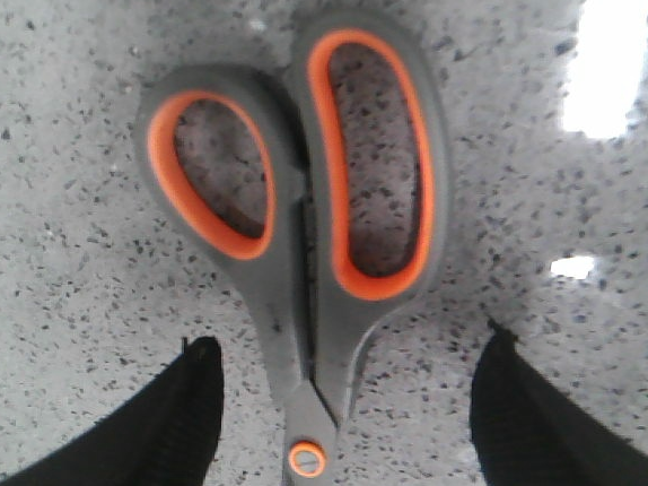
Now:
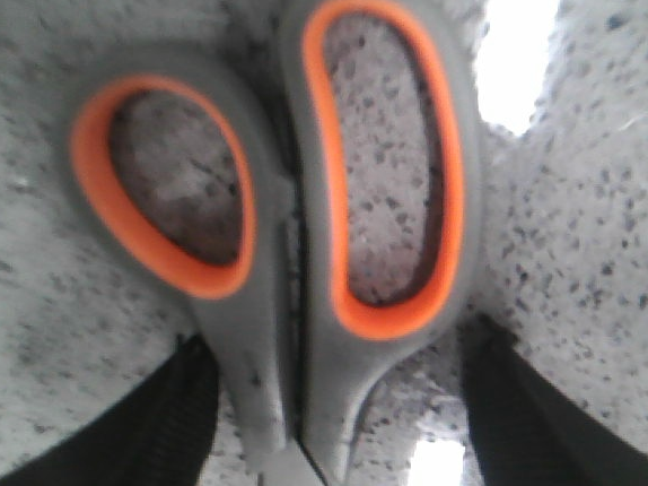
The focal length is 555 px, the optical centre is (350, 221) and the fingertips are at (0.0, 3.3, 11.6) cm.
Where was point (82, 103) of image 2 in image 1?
[156, 109]
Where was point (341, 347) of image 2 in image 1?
[341, 305]
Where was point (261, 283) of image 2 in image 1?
[280, 250]
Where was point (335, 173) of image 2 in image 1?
[336, 165]
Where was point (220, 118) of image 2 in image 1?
[251, 121]
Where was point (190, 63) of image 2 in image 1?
[229, 81]
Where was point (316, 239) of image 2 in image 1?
[320, 216]
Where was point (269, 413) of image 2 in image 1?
[288, 355]
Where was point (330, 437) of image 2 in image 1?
[335, 380]
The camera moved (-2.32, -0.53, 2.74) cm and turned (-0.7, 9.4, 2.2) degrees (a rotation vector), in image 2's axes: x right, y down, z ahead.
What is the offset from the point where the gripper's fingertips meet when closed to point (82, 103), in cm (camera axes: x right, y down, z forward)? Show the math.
Match in image 1: (156, 109)
Lens distortion: small
Without the rotation = (156, 109) rotated by (0.7, -9.4, -2.2) degrees = (41, 103)
Shift in x = 41 - 82 = -41 px
Pixels from centre = 41 - 350 = -309 px
Depth = (focal length × move right - pixels from centre × move ahead) / shift = (555 × (-2.32) - (-309) × 2.74) / (-41) = (-1287.6 - (-846.66)) / (-41) = -440.94 / (-41) = 10.8 cm
Right of the camera = (x - centre x) × depth / focal length = (82 - 350) × 10.8 / 555 = -5.2 cm
Down from the camera = (y - centre y) × depth / focal length = (103 - 221) × 10.8 / 555 = -2.3 cm
From the fingertips = (right, down, depth) - fingertips = (-5.2, -2.3, 10.8) - (0.0, 3.3, 11.6) = (-5.2, -5.6, -0.8) cm
Between the fingers? no
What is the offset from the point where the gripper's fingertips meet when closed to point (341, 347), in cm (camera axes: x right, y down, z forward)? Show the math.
Match in image 1: (341, 305)
Lens distortion: small
Without the rotation = (341, 305) rotated by (0.7, -9.4, -2.2) degrees = (252, 301)
Shift in x = 252 - 341 = -89 px
Pixels from centre = 252 - 350 = -98 px
Depth = (focal length × move right - pixels from centre × move ahead) / shift = (555 × (-2.32) - (-98) × 2.74) / (-89) = (-1287.6 - (-268.52)) / (-89) = -1019.08 / (-89) = 11.5 cm
Right of the camera = (x - centre x) × depth / focal length = (341 - 350) × 11.5 / 555 = -0.2 cm
Down from the camera = (y - centre y) × depth / focal length = (347 - 221) × 11.5 / 555 = 2.6 cm
From the fingertips = (right, down, depth) - fingertips = (-0.2, 2.6, 11.5) - (0.0, 3.3, 11.6) = (-0.2, -0.7, -0.1) cm
Between the fingers? yes
